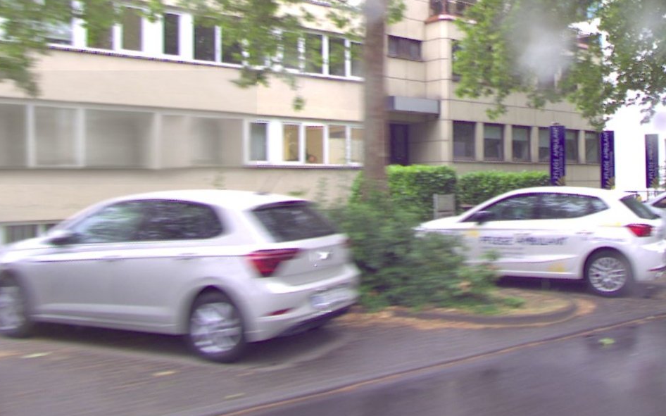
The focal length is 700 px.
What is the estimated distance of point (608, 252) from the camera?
29.8 feet

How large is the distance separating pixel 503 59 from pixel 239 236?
1108cm

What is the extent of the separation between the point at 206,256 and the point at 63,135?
14.5m

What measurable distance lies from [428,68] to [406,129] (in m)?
2.34

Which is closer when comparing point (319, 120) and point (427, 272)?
point (427, 272)

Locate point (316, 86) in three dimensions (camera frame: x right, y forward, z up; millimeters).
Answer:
(-492, 22296, 3709)

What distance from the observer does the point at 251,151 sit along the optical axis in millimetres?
21469

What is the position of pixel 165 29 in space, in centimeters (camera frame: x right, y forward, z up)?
(-541, 2342, 562)

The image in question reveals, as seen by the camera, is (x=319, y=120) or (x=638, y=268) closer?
(x=638, y=268)

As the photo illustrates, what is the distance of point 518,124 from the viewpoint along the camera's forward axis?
26752 mm

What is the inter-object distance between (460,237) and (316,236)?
13.2 feet

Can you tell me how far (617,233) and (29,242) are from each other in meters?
6.99

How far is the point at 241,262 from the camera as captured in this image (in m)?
6.18

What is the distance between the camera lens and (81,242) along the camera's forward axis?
7102 millimetres

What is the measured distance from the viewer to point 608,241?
29.8ft

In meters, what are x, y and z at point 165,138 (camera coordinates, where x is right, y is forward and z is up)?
(-4.58, 19.98, 1.88)

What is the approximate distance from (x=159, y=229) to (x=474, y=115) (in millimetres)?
19698

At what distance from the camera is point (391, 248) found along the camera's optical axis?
27.4ft

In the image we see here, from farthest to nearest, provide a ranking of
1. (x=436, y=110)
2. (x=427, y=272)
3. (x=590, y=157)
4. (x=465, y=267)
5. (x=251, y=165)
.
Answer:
(x=590, y=157), (x=436, y=110), (x=251, y=165), (x=465, y=267), (x=427, y=272)

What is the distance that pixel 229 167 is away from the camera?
20699mm

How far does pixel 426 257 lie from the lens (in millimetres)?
8959

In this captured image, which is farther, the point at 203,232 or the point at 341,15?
the point at 341,15

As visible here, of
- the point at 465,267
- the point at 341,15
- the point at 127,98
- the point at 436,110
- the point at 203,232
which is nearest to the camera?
the point at 203,232
